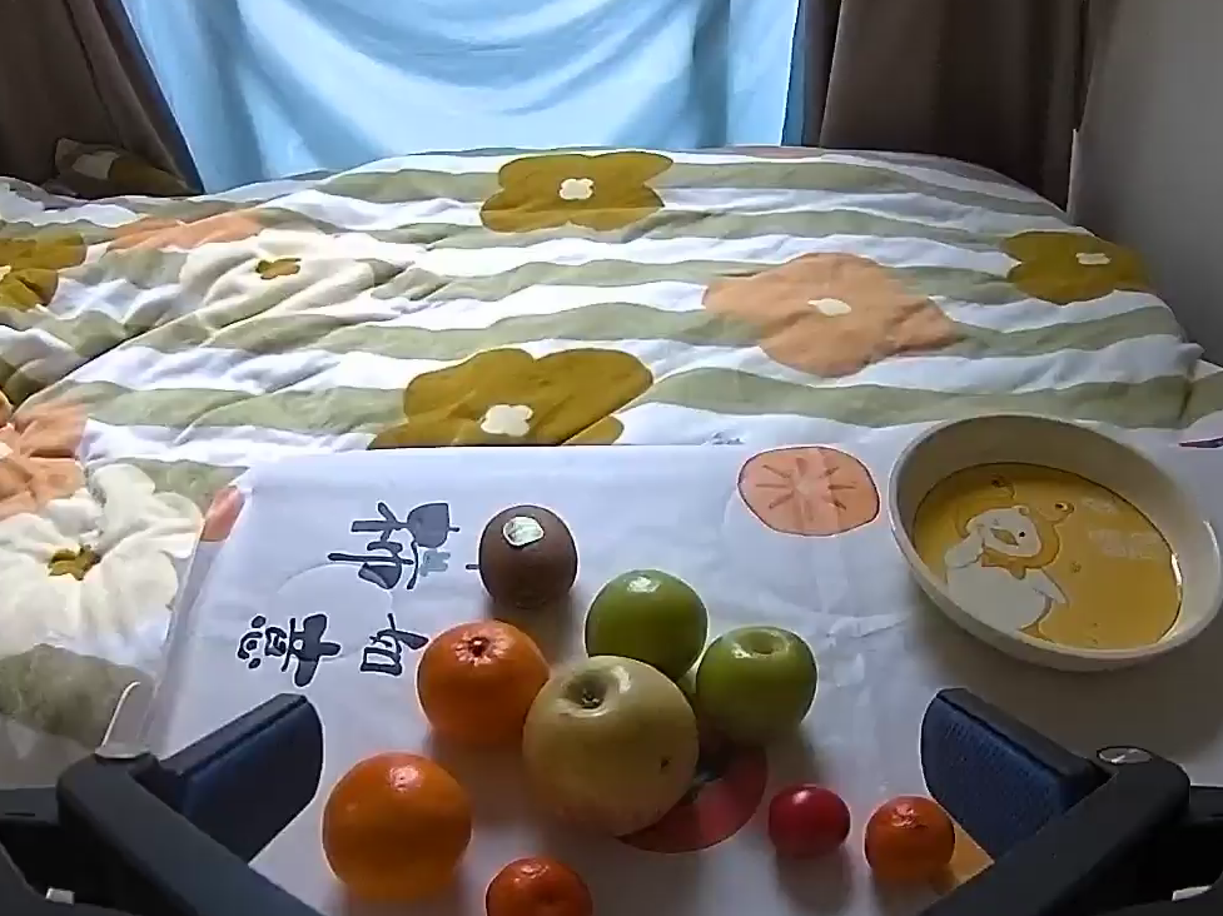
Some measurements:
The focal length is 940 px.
**Farther one, the kiwi or the flowered quilt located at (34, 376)?**
The flowered quilt.

**I'm curious how wide the kiwi is. Round it.**
2in.

**Taking depth into account, what's the distance between the kiwi located at (527, 557) and the flowered quilt located at (34, 376)? Round it.**
35in.

